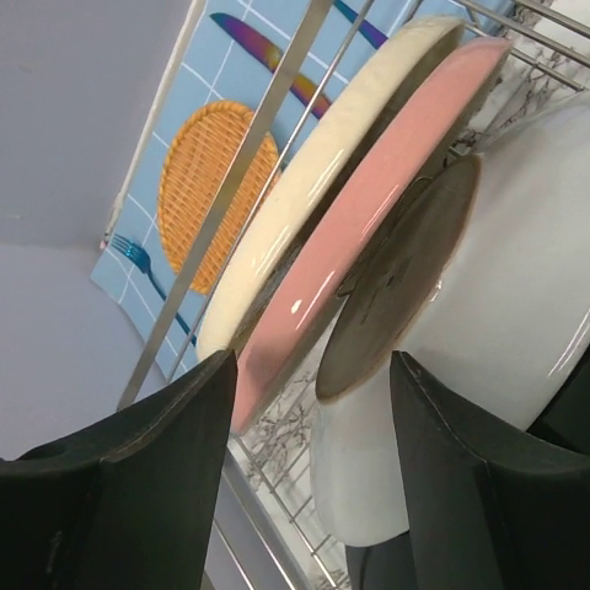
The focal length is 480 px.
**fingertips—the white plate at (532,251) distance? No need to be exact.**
74 millimetres

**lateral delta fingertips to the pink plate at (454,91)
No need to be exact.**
43 millimetres right

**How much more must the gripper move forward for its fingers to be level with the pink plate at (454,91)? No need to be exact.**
59 millimetres

